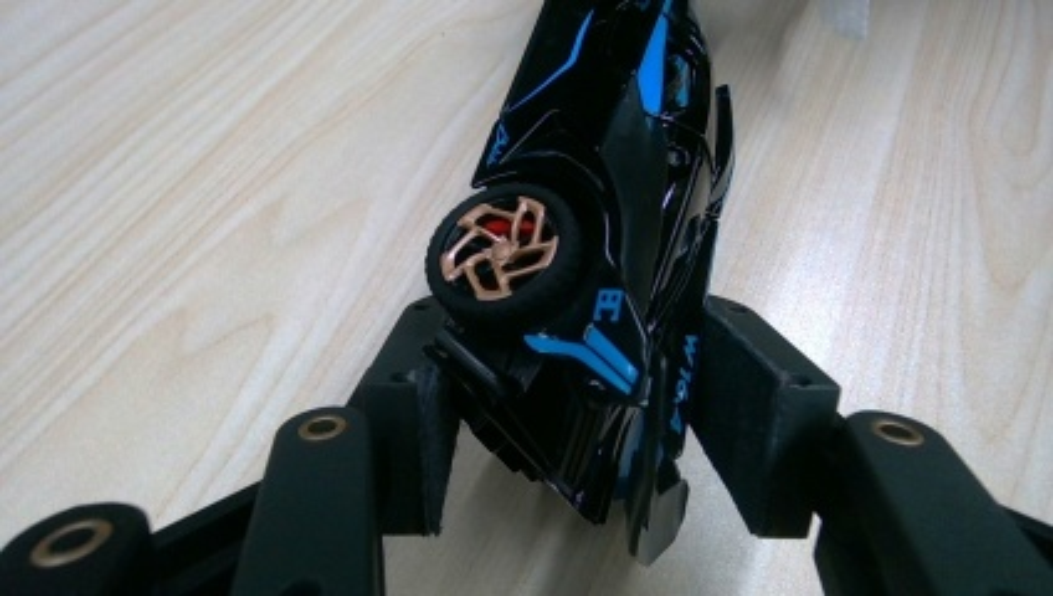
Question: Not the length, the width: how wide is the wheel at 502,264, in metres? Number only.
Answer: 0.020

